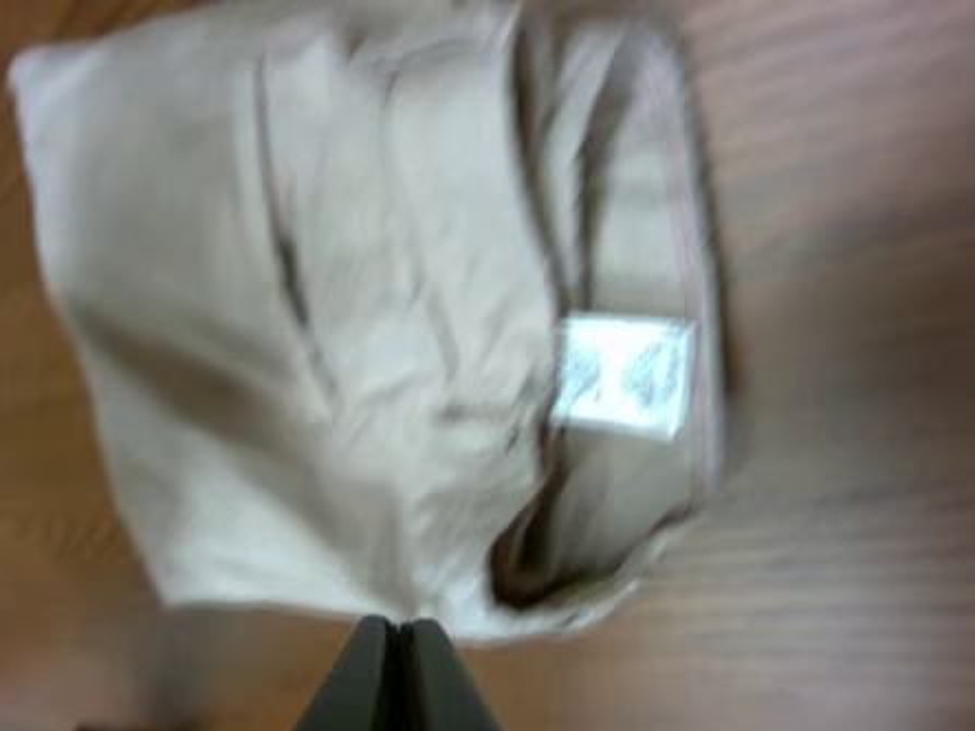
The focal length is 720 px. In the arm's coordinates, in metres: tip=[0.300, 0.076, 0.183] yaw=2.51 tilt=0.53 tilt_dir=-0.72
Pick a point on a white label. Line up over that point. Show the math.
White label: at (626, 353)
Where the gripper would land: (661, 333)
Offset right in the picture ≈ -0.010 m
Offset up in the picture ≈ -0.008 m
Picture right, in the arm's axes = (cos(yaw), sin(yaw)) = (cos(2.51), sin(2.51)) = (-0.807, 0.590)
Picture up, in the arm's axes = (-sin(yaw), cos(yaw)) = (-0.590, -0.807)
Move = offset right × picture right + offset up × picture up = -0.010 × (-0.807, 0.590) + (-0.008) × (-0.590, -0.807) = (0.013, 0.001) m
Goal = tip + move = (0.300, 0.076) + (0.013, 0.001) = (0.313, 0.077) m
Length of the move = √(0.013² + 0.001²) = 0.013 m
Already lined up (within 0.02 m)? 0.013 < 0.02, so yes
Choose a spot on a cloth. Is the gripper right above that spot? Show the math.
Cloth: at (355, 183)
Where the gripper would land: (661, 333)
Offset right in the picture ≈ -0.112 m
Offset up in the picture ≈ 0.042 m
Picture right, in the arm's axes = (cos(yaw), sin(yaw)) = (cos(2.51), sin(2.51)) = (-0.807, 0.590)
Picture up, in the arm's axes = (-sin(yaw), cos(yaw)) = (-0.590, -0.807)
Move = offset right × picture right + offset up × picture up = -0.112 × (-0.807, 0.590) + 0.042 × (-0.590, -0.807) = (0.066, -0.100) m
Goal = tip + move = (0.300, 0.076) + (0.066, -0.100) = (0.366, -0.024) m
Length of the move = √(0.066² + (-0.100)²) = 0.120 m
Lined up (within 0.02 m)? 0.120 ≥ 0.02, so no
